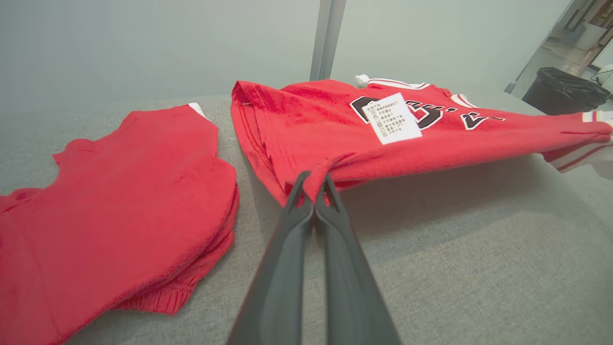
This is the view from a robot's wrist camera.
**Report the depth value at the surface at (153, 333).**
about 139 mm

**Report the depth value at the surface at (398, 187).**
about 249 mm

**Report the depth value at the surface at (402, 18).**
about 680 mm

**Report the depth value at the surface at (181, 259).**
about 138 mm

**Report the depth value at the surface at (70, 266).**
about 126 mm

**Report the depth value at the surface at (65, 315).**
about 105 mm

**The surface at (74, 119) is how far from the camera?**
about 285 mm

